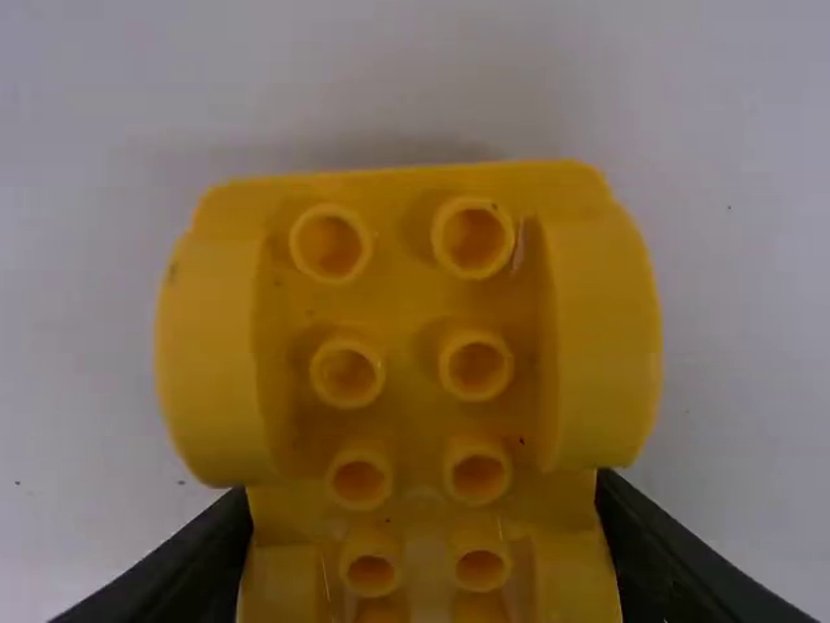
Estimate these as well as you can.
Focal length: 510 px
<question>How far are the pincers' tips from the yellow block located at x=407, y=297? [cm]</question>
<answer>4.9cm</answer>
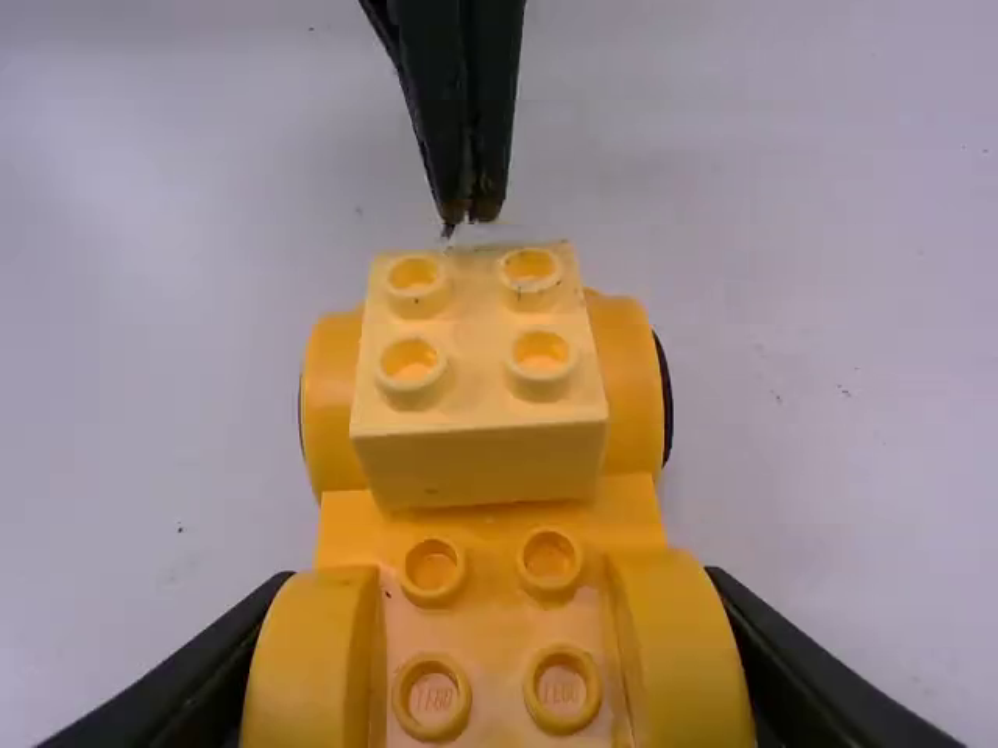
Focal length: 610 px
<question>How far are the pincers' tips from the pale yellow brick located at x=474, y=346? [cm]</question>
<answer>4.1cm</answer>
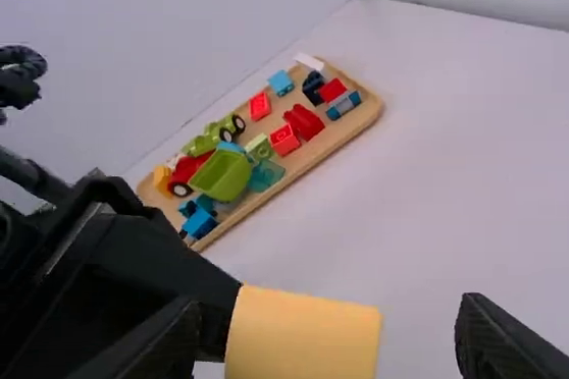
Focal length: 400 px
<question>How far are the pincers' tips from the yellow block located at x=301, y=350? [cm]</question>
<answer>1.7cm</answer>
